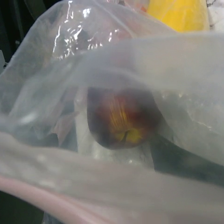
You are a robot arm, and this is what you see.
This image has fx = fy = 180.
Question: Now determine: the surface at <24, 25> or the surface at <211, 20>, which is farther from the camera?
Answer: the surface at <211, 20>

Question: Need depth of the surface at <33, 11> from the camera.
Answer: approx. 0.150m

Question: Checking: how far is the surface at <14, 17> from my camera right now?
Answer: approx. 0.151m

Question: Give me the depth of the surface at <7, 9>.
Answer: approx. 0.146m

Question: The surface at <14, 23> is how far from the camera?
Answer: approx. 0.154m

